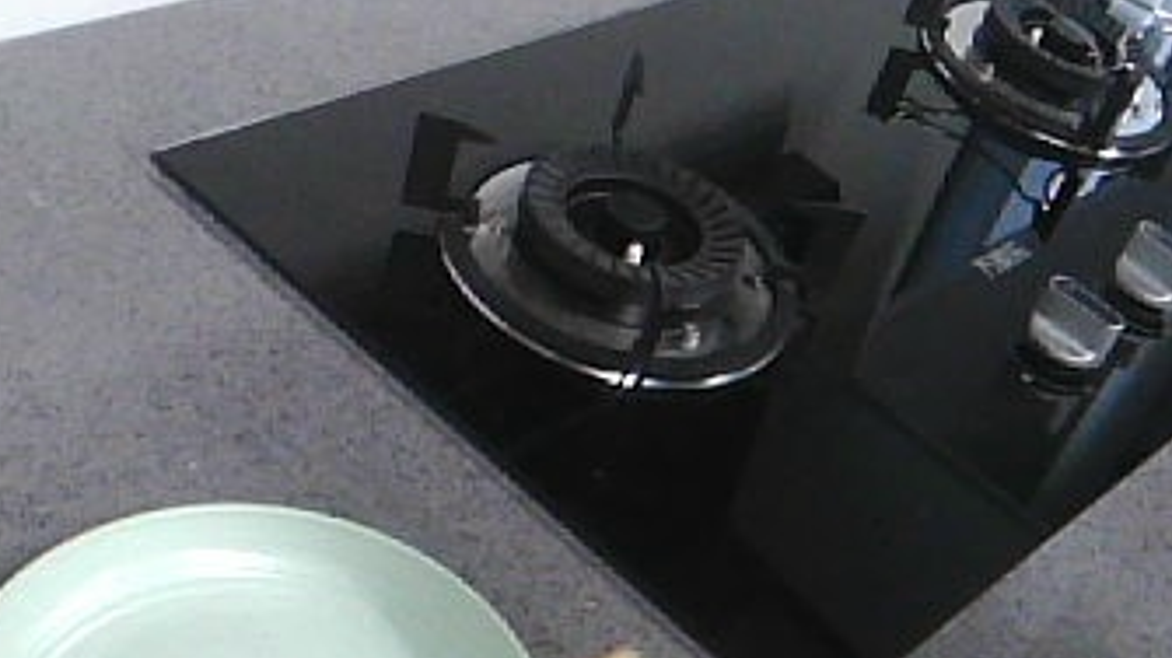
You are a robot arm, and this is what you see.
To fit around the burner @ (x=606, y=253), the fingers should spread 16.1 centimetres.
